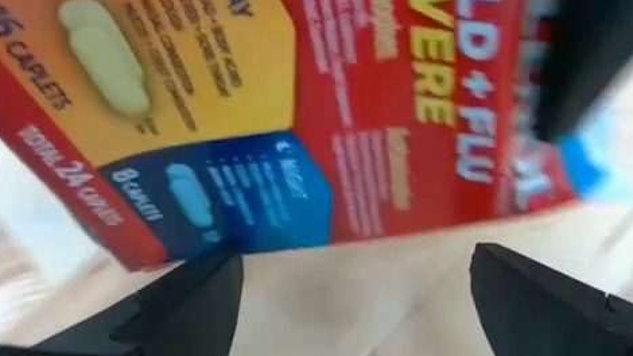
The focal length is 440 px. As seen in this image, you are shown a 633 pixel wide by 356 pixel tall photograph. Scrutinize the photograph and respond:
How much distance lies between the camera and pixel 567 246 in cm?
15.6

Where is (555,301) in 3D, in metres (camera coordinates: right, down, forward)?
(0.041, 0.021, 0.073)

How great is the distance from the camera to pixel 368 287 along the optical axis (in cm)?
15.4

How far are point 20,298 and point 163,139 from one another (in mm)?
105

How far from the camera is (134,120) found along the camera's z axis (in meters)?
0.085

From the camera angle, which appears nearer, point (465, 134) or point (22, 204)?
point (465, 134)

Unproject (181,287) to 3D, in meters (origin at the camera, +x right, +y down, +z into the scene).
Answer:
(-0.024, 0.019, 0.077)

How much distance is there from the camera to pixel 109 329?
62mm

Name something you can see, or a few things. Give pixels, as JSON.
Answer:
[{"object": "box", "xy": [286, 82]}]

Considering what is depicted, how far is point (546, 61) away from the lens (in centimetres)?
9.2

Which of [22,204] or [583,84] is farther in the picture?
[22,204]

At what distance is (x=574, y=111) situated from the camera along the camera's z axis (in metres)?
0.095

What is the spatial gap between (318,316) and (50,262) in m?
0.096

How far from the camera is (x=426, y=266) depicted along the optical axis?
155 millimetres

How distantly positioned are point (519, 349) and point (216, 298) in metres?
0.060

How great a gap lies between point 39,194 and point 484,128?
6.03 inches

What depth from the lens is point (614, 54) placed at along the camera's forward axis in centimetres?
8.5
